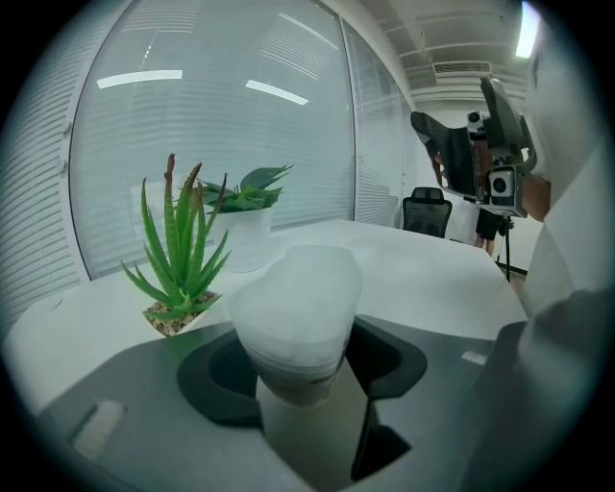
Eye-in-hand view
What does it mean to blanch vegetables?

Boil them briefly, then cool them quickly

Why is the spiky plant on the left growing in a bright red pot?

The spiky plant's pot is white, not red.

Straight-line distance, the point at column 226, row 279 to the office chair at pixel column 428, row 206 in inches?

approx 67.9 inches

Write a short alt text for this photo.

A wide-angle view of a gripper at a translucent white container on a white table, with potted plants and an office in the background.

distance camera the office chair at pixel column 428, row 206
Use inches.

Around 46.9 inches.

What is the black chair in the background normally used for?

Sitting at a desk or table

